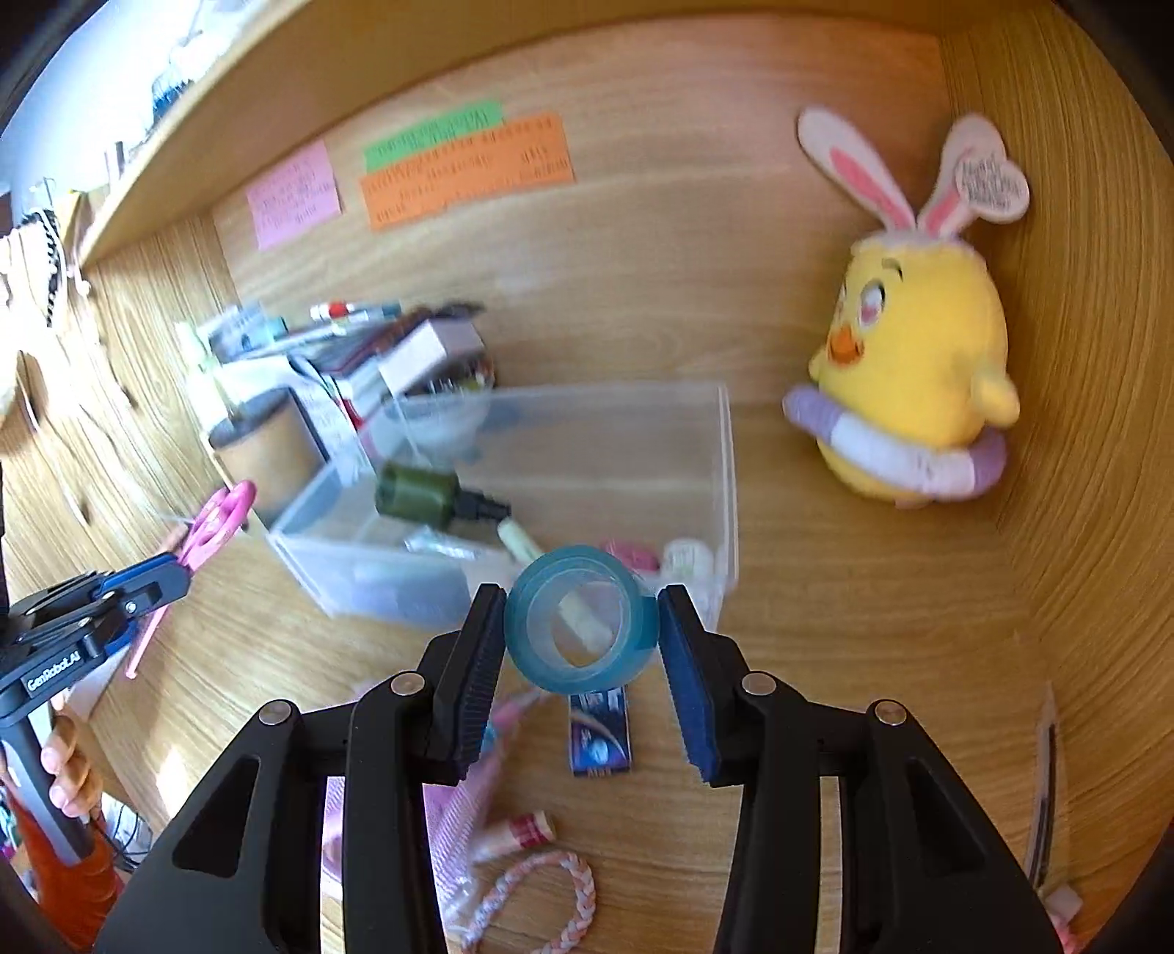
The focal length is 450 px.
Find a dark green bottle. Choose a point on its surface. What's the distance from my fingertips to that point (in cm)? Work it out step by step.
Where the fingertips would meet: pixel (582, 611), depth ≈ 12.9 cm
Dark green bottle: pixel (413, 494), depth ≈ 29.2 cm
Forward = object depth − fingertip depth = 29.2 − 12.9 = 16.3 cm
Right of the fingertips ≈ -11.3 cm
Down from the fingertips ≈ -3.1 cm
Total distance = √(forward² + right² + down²) = √(16.3² + (-11.3)² + (-3.1)²) = 20.1 cm
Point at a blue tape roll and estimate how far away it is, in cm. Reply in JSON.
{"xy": [560, 571], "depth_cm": 11.7}
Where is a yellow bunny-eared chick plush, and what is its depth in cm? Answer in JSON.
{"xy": [910, 395], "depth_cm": 19.1}
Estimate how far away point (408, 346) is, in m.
0.355
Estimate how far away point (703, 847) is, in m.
0.137
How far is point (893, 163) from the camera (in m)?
0.210
